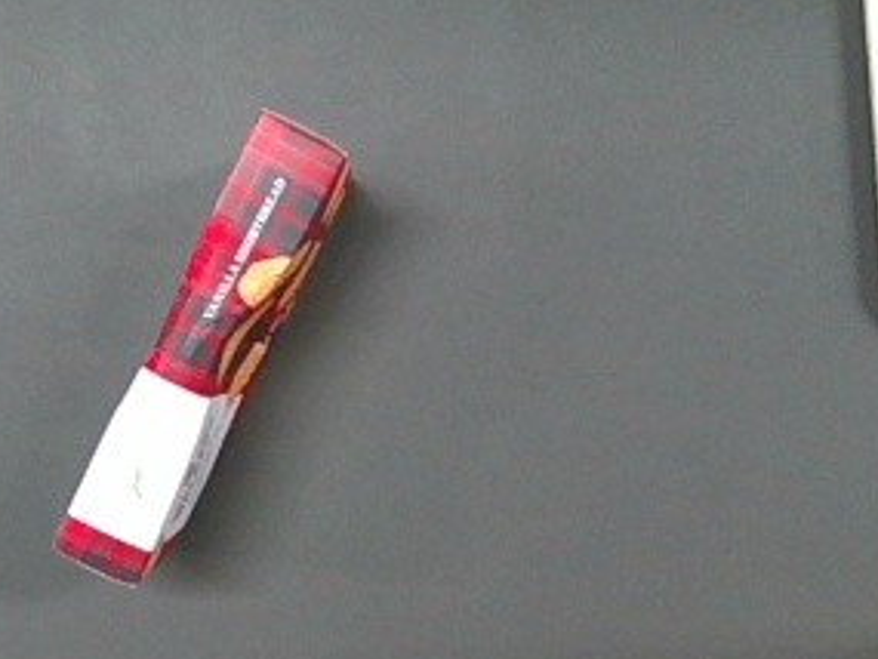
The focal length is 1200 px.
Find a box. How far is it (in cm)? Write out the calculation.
Location: (272, 214)
Opposite edges: (99, 572), (313, 132)
Span in pixels = sqrt((313 - 99)**2 + (572 - 132)**2) = 489 px
Real span ~ 20.9 cm
Distance from the camera = focal length * real span / span in pixels = 1200 * 20.9 / 489 = 51.3 cm
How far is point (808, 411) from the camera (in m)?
0.610
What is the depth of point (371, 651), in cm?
62.7
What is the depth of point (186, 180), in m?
0.595
